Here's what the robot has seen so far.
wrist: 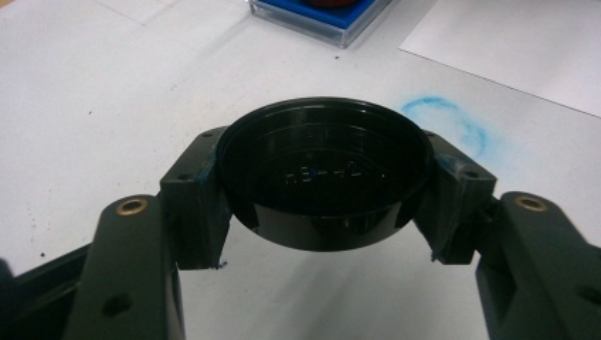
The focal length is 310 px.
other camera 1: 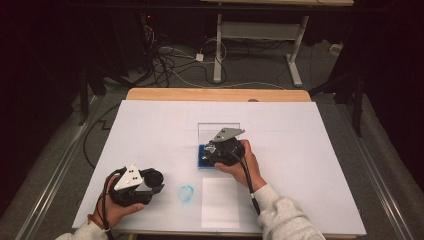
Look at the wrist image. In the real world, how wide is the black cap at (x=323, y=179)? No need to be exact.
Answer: 0.06 metres.
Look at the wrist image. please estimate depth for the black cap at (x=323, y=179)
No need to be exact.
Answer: 0.10 metres.
